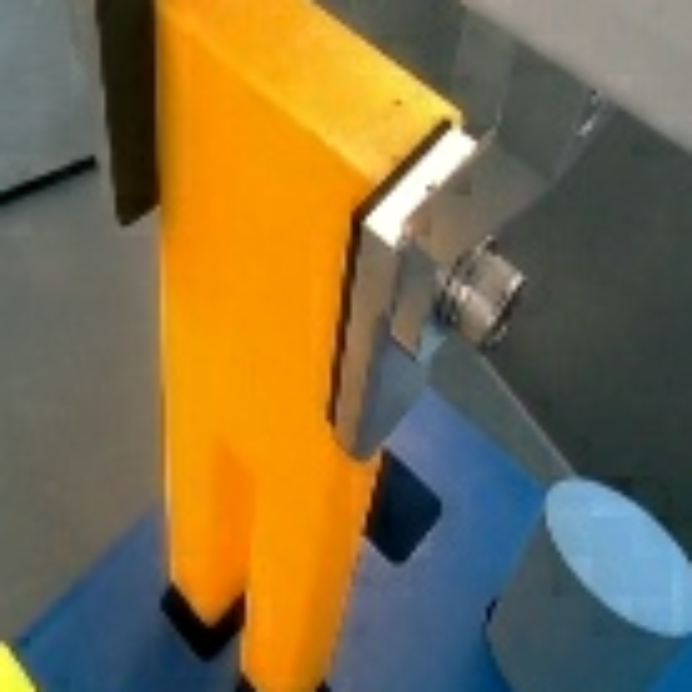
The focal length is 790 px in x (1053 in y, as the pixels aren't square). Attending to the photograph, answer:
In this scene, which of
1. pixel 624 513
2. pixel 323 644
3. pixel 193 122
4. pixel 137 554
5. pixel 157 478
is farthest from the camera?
pixel 157 478

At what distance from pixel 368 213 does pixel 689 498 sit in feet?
0.850

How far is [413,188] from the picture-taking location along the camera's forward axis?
0.116 metres

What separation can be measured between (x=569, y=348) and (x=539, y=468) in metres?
0.042

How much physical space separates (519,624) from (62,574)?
0.559 feet

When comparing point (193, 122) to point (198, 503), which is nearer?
point (193, 122)

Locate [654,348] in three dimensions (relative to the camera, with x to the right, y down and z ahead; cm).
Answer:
(12.1, 0.2, 33.7)

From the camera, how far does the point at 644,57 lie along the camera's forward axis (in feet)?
0.246

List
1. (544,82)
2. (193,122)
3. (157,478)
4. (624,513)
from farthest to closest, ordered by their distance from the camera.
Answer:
(157,478)
(624,513)
(193,122)
(544,82)

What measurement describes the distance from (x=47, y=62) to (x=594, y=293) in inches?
11.31

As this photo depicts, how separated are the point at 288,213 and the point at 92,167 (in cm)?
32.7

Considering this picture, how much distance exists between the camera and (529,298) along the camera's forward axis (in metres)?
0.377

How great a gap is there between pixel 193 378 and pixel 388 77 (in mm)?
73

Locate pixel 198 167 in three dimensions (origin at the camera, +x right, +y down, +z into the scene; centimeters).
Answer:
(-2.7, -2.4, 14.3)

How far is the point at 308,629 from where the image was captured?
0.630 feet

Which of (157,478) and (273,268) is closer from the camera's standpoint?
(273,268)

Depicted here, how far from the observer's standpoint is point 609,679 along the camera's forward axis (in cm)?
22.0

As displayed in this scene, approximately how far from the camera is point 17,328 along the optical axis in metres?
0.355

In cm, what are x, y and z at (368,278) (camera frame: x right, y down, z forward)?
(0.3, -0.7, 11.4)

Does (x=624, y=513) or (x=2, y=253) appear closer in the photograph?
(x=624, y=513)

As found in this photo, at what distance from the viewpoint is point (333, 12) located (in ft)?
1.474

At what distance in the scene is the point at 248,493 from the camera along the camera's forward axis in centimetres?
20.9

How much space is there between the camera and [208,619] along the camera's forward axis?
23.5 cm
